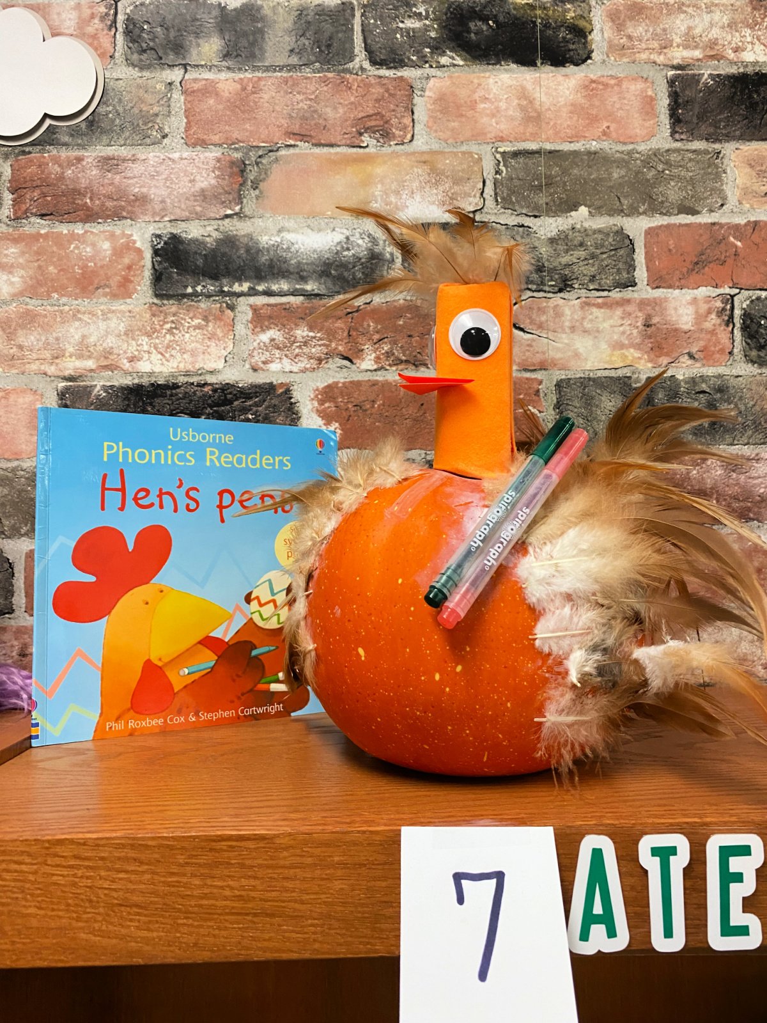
<question>farther from camera: the children's book seen at (163, 571) than the green marker seen at (497, 514)? Reply YES or NO.</question>
<answer>YES.</answer>
<question>farther from camera: the surface at (616, 80) or the orange pumpkin seen at (409, 648)? Answer in a sentence.</question>
<answer>For the surface at (616, 80) versus the orange pumpkin seen at (409, 648), the deeper object is the surface at (616, 80).</answer>
<question>Say which is nearer to the lens: the surface at (174, 680) or the pink marker seen at (512, 530). Answer in a sentence.</question>
<answer>Checking the surface at (174, 680) against the pink marker seen at (512, 530), the one with less depth is the pink marker seen at (512, 530).</answer>
<question>Would you say the surface at (557, 501) sits under 300 millimetres away from the camera? Reply YES or NO.</question>
<answer>NO.</answer>
<question>Compute the depth of the surface at (725, 227) in camera coordinates. (in mm) No need to be exact. Answer in a sentence.</question>
<answer>As far as I can tell, the surface at (725, 227) is 957 millimetres from the camera.</answer>
<question>How far is the pink marker seen at (512, 530) from the orange pumpkin seen at (409, 648) (mm)? No need to be exact. Answer in a sentence.</question>
<answer>distance from the pink marker seen at (512, 530) to the orange pumpkin seen at (409, 648) is roughly 85 millimetres</answer>
